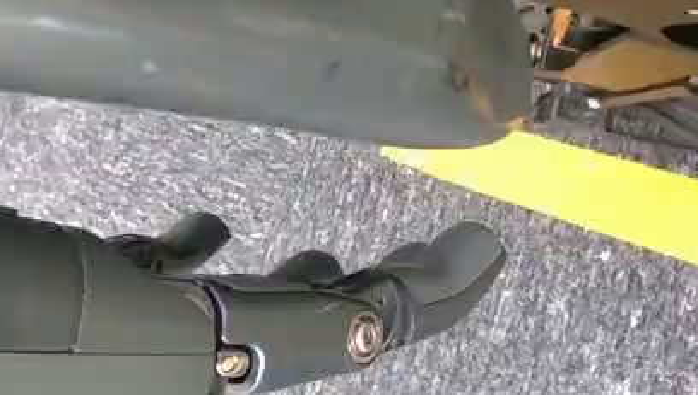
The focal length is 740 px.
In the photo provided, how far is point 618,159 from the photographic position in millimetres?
640

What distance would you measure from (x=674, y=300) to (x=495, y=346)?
0.16 m

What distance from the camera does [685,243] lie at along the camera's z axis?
61.1cm

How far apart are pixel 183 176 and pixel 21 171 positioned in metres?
0.34

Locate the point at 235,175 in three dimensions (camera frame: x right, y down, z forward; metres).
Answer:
(-0.137, -0.028, 0.882)

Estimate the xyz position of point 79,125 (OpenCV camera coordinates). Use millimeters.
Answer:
(-388, -103, 1035)

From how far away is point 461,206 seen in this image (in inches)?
28.56

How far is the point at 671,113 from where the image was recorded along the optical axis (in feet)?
1.94

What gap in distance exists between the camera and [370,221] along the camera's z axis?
2.559 ft

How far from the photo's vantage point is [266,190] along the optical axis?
85.6 cm

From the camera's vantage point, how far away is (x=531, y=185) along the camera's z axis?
0.68m

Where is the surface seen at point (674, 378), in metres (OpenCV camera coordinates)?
(0.254, 0.140, 0.610)

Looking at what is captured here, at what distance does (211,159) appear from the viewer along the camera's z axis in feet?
2.96

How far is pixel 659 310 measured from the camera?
619 mm
